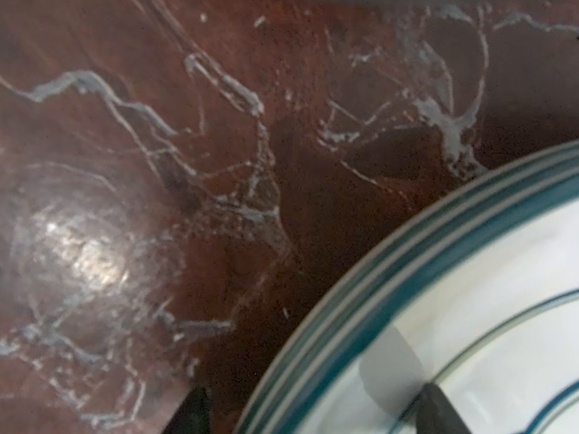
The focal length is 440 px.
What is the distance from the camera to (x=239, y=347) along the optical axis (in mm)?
114

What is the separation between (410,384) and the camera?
9.3cm

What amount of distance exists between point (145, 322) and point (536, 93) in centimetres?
10.7

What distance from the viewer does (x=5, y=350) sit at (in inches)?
4.21

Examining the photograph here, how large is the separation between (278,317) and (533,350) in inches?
2.27

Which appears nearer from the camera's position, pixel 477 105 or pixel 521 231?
pixel 521 231

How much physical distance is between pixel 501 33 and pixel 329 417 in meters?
0.087

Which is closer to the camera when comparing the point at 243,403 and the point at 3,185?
the point at 3,185

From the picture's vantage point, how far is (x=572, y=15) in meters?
0.099

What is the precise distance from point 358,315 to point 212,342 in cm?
4.4

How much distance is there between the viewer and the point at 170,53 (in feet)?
0.301

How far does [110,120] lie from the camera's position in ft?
0.310

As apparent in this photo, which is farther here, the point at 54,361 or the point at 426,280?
the point at 54,361

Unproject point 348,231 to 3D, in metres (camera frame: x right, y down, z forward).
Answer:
(0.015, 0.003, 0.108)

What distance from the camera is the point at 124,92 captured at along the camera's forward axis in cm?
9.3

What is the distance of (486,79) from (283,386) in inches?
3.08

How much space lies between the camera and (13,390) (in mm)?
110

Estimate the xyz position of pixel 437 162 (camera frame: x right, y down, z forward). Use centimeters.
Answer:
(3.6, -1.3, 10.6)

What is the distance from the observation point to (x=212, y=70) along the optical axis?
94mm

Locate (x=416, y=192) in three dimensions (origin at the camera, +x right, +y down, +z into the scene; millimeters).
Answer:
(31, -6, 108)

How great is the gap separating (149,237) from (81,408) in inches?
1.67
